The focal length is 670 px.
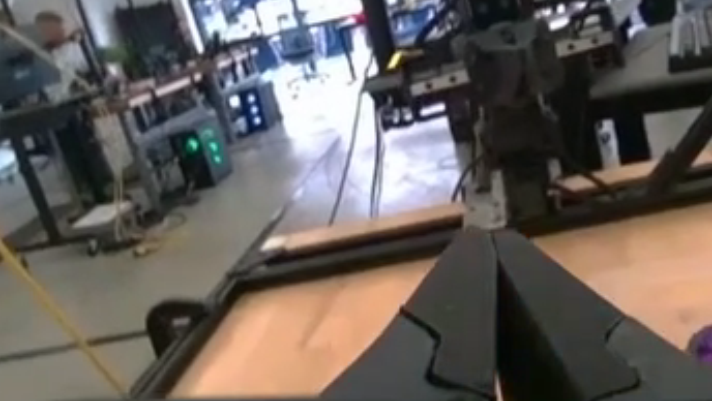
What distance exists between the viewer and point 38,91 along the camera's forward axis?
14.586 ft

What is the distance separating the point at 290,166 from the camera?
5.01 meters

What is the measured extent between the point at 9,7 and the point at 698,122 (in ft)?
18.08

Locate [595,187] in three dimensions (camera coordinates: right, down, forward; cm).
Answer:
(28.7, -1.6, 77.9)

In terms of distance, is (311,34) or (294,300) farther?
(311,34)

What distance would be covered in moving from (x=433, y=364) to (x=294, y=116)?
5.62 m

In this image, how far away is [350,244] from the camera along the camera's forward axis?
85.0 cm

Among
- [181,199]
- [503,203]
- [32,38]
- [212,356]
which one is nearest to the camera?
[212,356]

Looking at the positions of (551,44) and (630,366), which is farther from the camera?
(551,44)

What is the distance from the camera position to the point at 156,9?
5.08m

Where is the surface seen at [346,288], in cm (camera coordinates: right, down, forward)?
(-0.8, 9.7, 76.3)

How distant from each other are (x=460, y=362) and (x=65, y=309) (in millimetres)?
3832

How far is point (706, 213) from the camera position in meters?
0.67

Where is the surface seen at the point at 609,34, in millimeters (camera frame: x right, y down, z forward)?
(211, -139, 530)

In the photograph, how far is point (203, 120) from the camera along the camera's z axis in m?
5.20

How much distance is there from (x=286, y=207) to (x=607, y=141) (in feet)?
10.11

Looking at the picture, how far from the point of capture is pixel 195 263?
12.121ft

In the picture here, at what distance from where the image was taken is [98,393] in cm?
262.4

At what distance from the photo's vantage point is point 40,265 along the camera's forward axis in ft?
14.69

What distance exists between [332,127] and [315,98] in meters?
0.37

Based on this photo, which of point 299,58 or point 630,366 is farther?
point 299,58

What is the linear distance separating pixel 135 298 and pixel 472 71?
317.1 cm

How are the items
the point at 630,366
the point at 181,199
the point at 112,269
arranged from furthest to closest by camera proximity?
the point at 181,199 > the point at 112,269 > the point at 630,366
